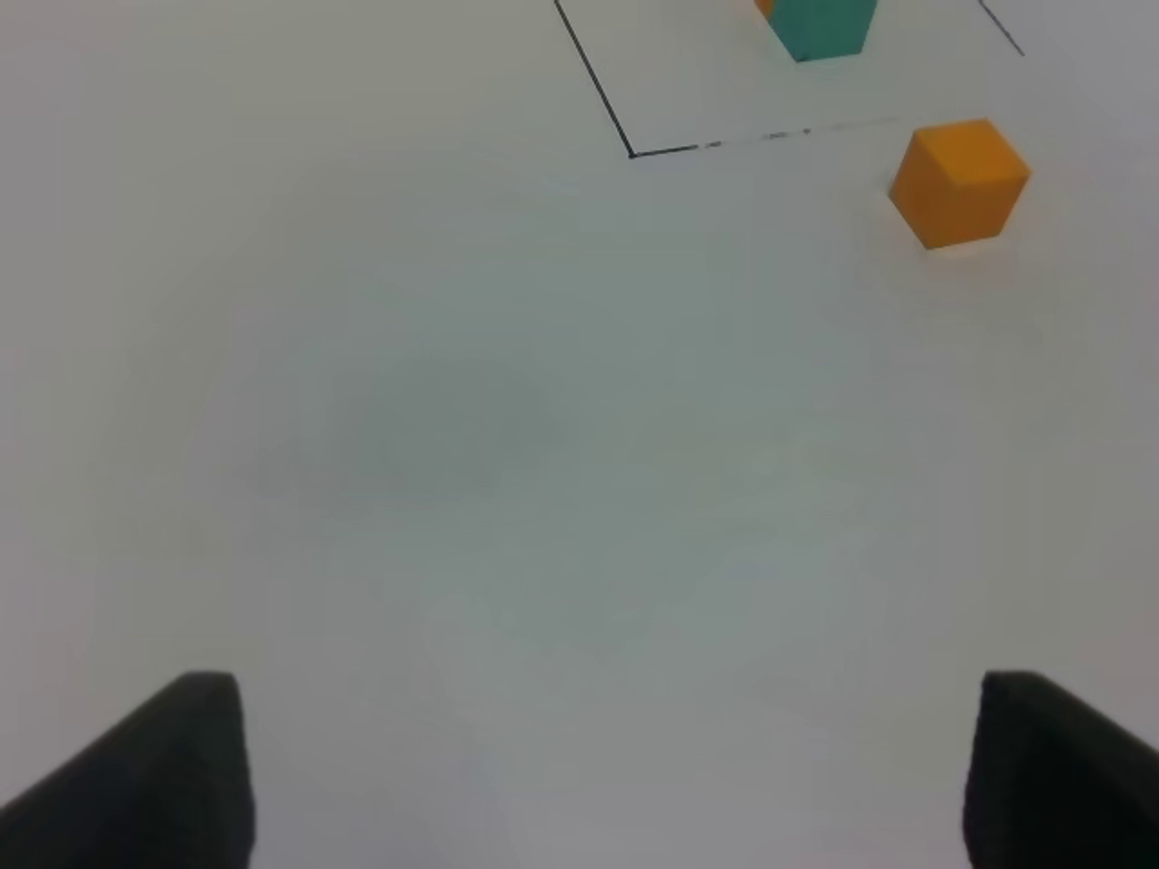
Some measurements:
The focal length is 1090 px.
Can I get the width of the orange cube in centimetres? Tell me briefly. Looks like 6.4cm.
